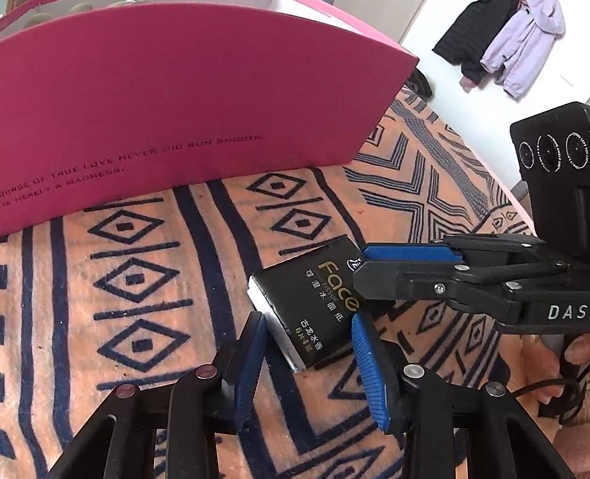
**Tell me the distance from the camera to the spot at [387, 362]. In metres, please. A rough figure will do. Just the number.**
0.08

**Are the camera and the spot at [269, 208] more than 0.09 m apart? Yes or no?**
yes

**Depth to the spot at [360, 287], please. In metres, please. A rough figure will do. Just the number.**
0.13

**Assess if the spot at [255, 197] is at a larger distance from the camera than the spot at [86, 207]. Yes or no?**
yes

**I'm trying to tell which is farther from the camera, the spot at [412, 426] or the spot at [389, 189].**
spot at [389, 189]

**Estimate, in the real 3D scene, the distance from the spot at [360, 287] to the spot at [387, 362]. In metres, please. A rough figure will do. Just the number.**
0.05

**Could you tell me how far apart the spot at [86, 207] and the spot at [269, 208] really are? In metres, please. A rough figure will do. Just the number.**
0.11

